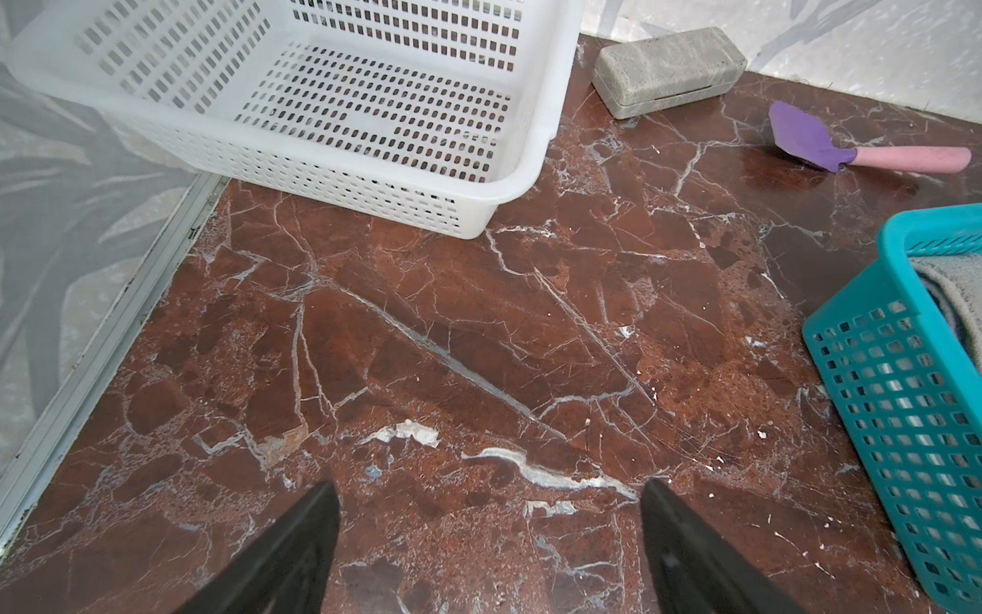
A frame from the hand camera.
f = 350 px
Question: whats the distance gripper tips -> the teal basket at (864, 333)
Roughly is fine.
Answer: about 30 centimeters

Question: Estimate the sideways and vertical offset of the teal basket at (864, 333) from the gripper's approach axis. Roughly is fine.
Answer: right: 27 centimeters / down: 4 centimeters

